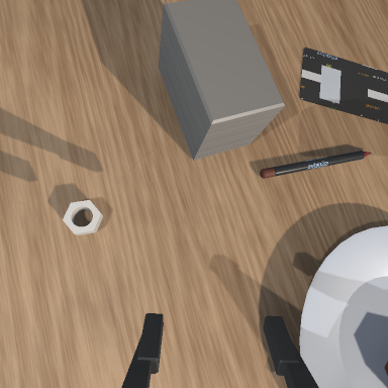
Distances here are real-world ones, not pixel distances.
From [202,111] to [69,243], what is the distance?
11.4 cm

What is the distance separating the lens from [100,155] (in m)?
0.183

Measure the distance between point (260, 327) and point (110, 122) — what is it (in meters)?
0.172

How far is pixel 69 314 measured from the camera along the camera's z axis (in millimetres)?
157

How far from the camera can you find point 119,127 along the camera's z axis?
0.190m

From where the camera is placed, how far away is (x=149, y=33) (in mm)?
214

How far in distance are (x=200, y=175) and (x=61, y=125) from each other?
10.1 centimetres

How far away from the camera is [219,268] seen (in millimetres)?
180

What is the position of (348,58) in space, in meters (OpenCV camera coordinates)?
(0.140, -0.123, 0.246)

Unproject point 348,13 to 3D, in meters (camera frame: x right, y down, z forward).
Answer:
(0.148, -0.173, 0.260)

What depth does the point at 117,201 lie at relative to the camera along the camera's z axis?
0.178m

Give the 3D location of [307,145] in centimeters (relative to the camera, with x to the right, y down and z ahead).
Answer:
(9.0, -3.8, 21.6)

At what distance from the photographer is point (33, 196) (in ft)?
0.554

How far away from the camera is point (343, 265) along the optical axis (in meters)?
0.182

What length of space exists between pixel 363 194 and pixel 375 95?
95mm

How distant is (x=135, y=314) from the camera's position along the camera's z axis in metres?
0.164

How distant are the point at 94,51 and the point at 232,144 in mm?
125
